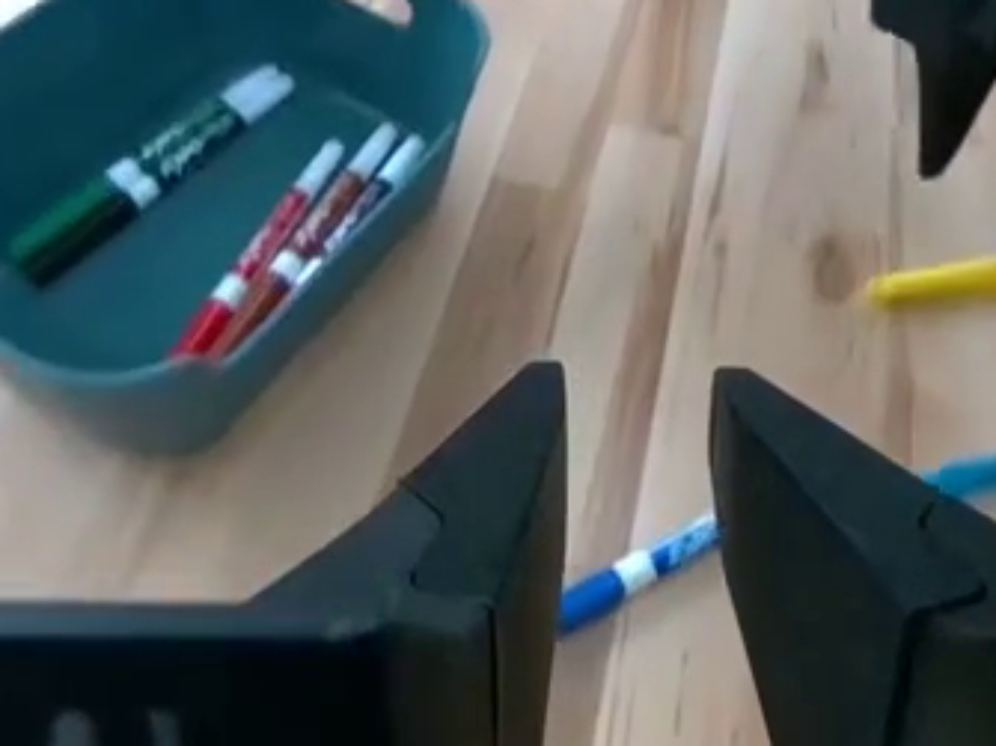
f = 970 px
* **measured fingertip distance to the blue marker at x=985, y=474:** 29.0 centimetres.
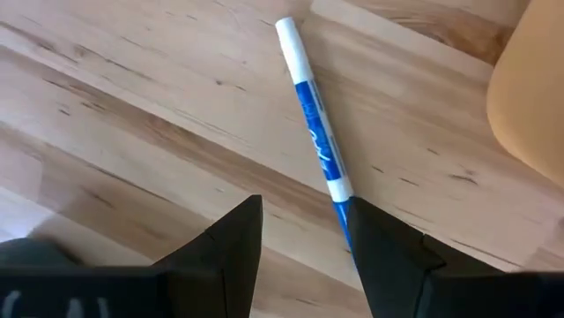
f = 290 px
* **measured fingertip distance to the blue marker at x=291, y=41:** 7.7 centimetres.
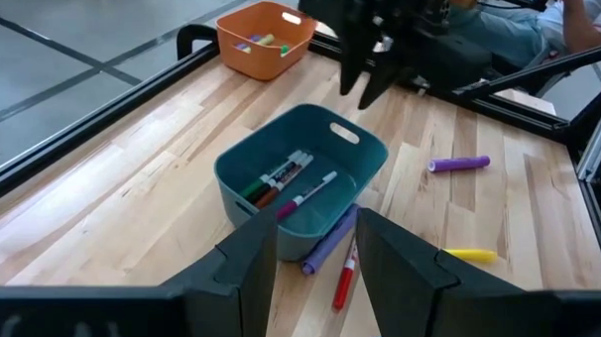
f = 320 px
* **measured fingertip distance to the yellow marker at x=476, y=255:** 38.9 centimetres.
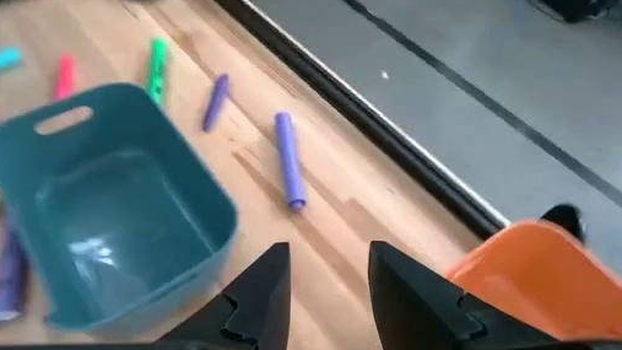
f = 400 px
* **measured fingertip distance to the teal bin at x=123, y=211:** 31.9 centimetres.
